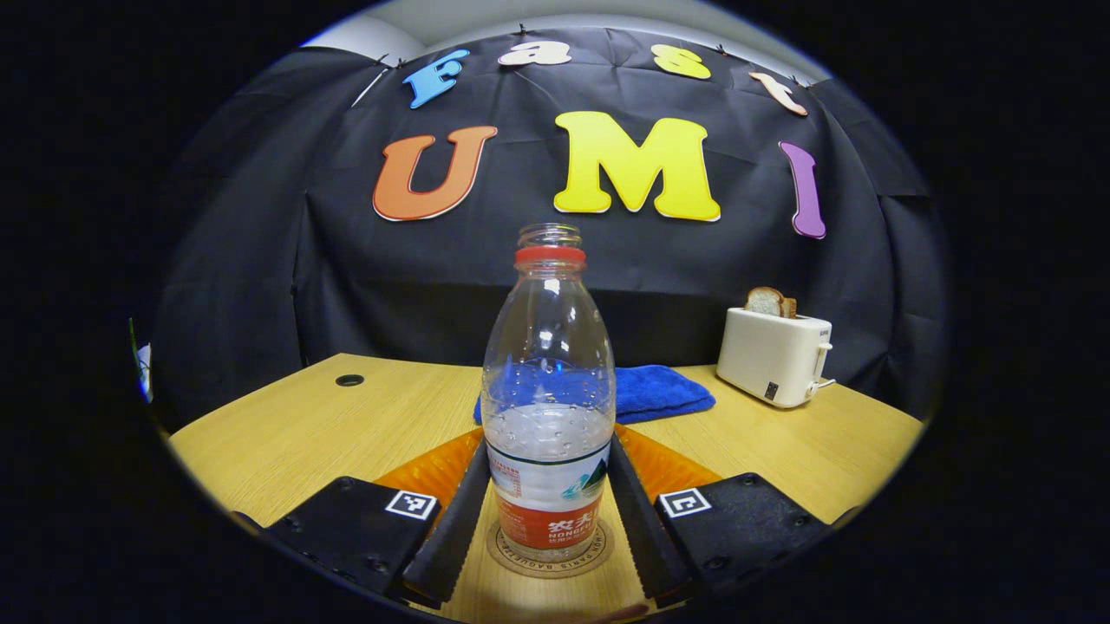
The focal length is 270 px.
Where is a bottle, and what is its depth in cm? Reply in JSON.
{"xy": [549, 382], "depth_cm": 9.5}
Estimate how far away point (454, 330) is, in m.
0.485
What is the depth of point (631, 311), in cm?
46.5
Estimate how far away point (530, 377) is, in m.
0.095
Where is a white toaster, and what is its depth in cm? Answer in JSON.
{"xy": [776, 347], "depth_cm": 30.9}
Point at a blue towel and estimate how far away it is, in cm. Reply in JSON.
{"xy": [656, 393], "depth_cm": 34.1}
